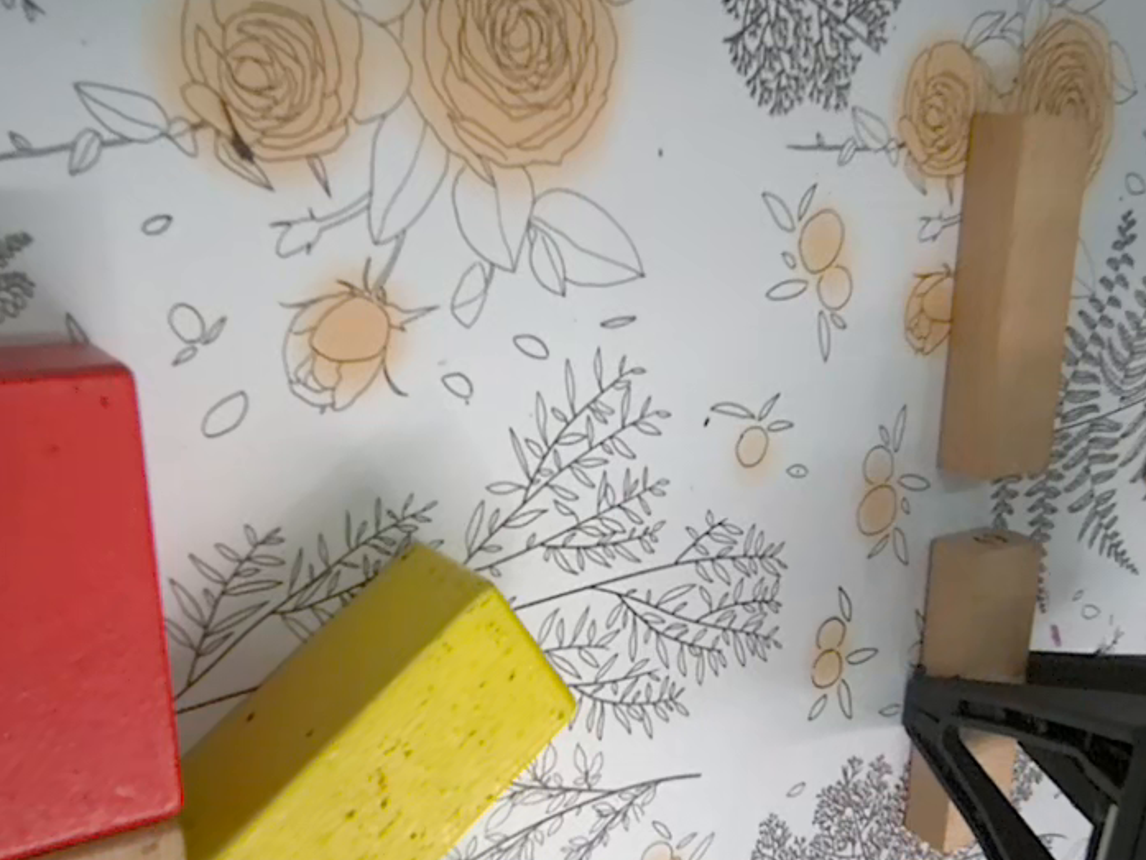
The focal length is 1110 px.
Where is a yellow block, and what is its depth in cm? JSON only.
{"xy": [410, 709], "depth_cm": 16.8}
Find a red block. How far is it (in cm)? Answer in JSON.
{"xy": [4, 428], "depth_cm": 13.0}
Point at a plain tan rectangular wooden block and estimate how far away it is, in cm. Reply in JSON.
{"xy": [1023, 153], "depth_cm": 23.8}
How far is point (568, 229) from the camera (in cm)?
19.7
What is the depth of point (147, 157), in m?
0.157
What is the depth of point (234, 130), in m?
0.163
